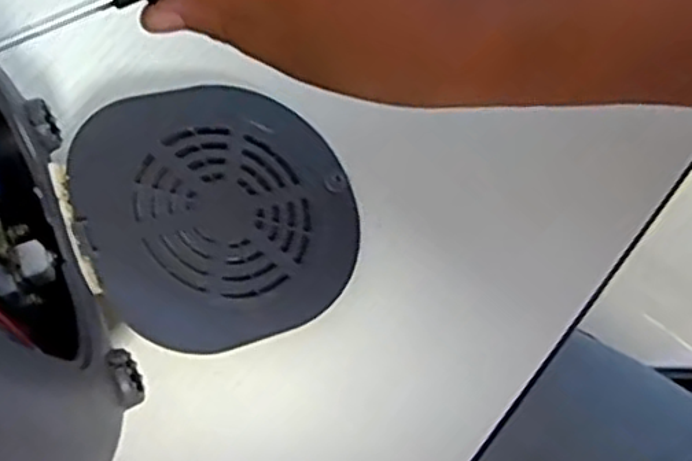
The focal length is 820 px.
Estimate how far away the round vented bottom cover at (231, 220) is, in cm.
30.8
